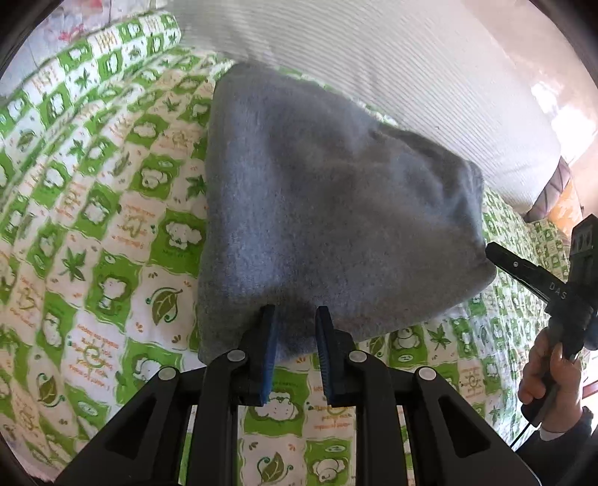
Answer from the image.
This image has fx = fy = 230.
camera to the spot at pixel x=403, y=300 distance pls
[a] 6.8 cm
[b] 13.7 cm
b
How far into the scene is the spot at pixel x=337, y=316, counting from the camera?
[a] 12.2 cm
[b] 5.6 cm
a
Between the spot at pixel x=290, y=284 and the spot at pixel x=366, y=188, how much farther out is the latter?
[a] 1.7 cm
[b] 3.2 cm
b
